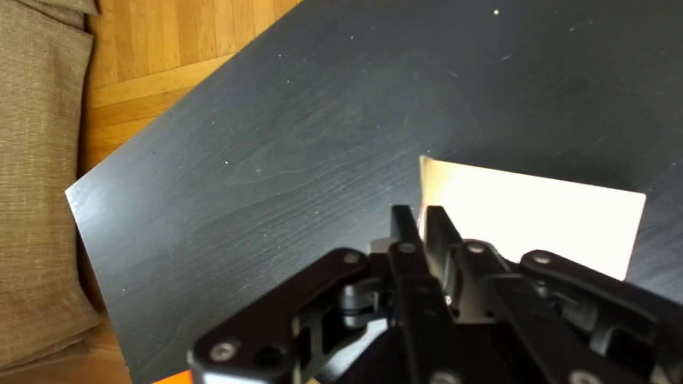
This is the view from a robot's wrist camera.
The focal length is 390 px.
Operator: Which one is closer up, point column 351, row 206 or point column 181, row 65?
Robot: Pretty sure it's point column 351, row 206.
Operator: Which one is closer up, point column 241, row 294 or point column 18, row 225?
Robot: Pretty sure it's point column 241, row 294.
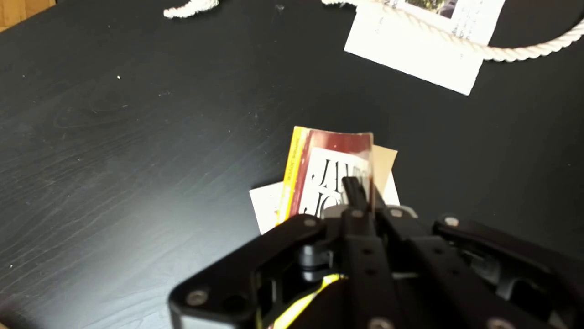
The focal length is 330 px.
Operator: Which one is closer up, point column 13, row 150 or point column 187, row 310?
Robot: Pretty sure it's point column 187, row 310.
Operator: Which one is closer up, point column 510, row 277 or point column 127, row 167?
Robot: Pretty sure it's point column 510, row 277.
